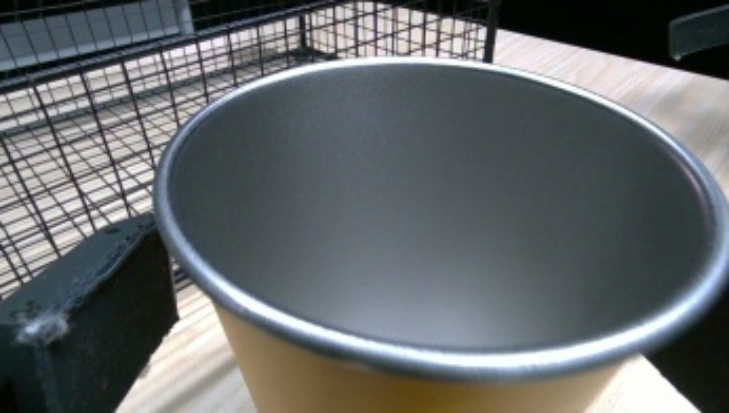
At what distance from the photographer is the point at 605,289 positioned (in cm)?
8.7

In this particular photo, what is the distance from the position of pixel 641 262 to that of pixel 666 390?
12.2cm

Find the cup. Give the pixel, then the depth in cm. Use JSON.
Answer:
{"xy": [445, 262], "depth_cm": 12.7}

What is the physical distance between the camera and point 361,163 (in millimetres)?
118

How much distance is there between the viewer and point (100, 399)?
0.064 m

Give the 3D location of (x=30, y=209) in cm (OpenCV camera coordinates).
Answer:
(-18.2, 0.2, 24.1)

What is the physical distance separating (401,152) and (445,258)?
0.104 ft

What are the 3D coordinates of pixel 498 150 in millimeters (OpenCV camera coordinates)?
(32, -14, 112)

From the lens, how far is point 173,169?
0.070 meters

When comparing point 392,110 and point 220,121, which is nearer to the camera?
point 220,121

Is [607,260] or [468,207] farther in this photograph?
[468,207]

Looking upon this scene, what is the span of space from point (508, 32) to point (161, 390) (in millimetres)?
490

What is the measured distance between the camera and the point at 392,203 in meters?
0.124

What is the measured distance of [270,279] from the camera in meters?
0.112

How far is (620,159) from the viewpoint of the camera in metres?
0.087

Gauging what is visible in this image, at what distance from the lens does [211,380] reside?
0.541 ft

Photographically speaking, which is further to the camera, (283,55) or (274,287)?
(283,55)
